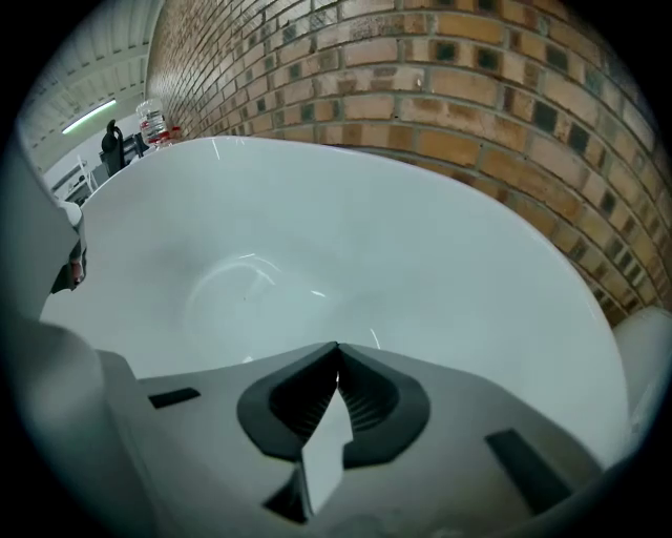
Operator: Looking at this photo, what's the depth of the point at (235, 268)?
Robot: The camera is 0.575 metres from the point at (235, 268).
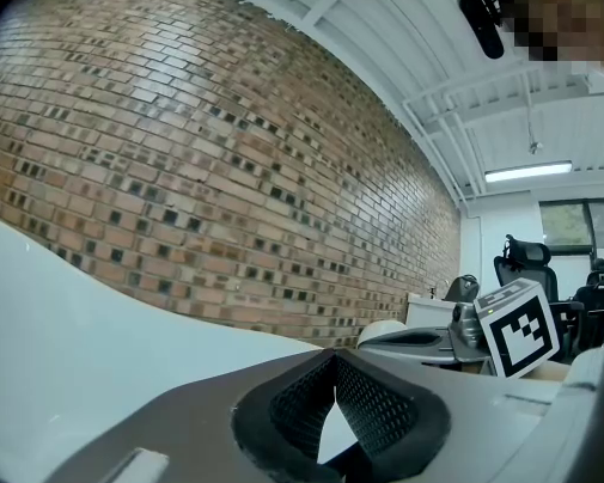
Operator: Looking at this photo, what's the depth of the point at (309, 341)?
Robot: The camera is 0.817 metres from the point at (309, 341).
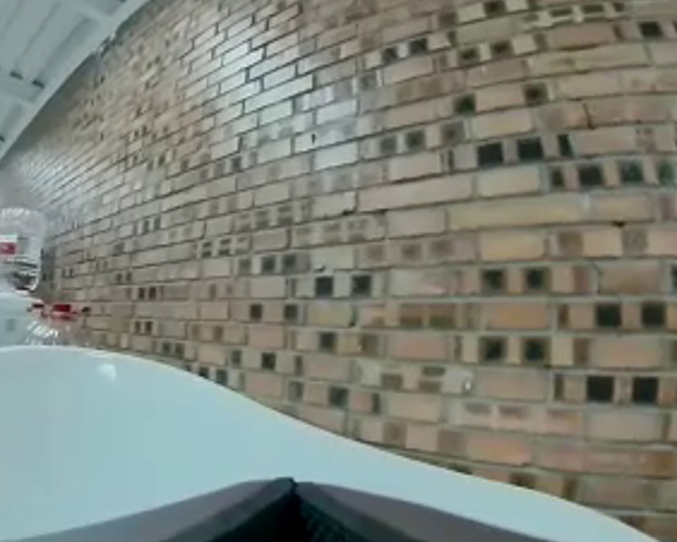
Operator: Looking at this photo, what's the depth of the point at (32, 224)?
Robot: The camera is 1.431 metres from the point at (32, 224).
